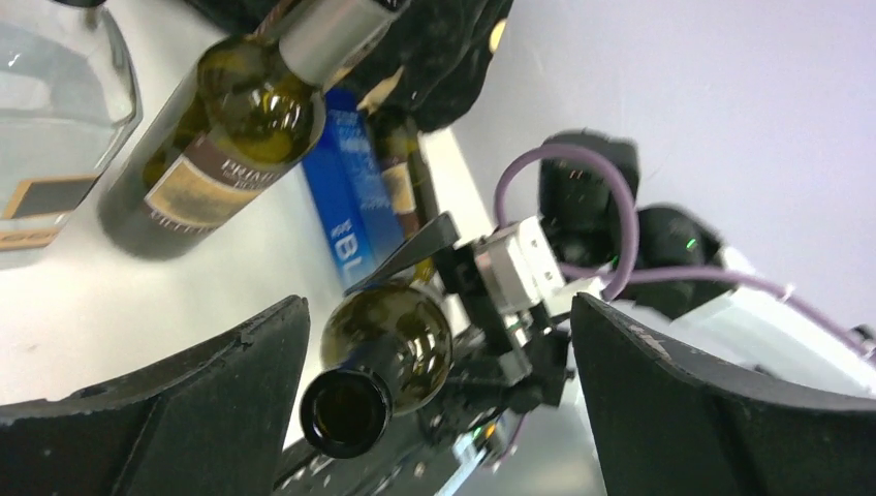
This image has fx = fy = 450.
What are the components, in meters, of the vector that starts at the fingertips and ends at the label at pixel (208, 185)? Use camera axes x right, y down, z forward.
(-0.135, -0.056, 0.107)
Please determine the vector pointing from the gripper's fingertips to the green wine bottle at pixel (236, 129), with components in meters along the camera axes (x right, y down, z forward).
(-0.106, -0.080, 0.079)
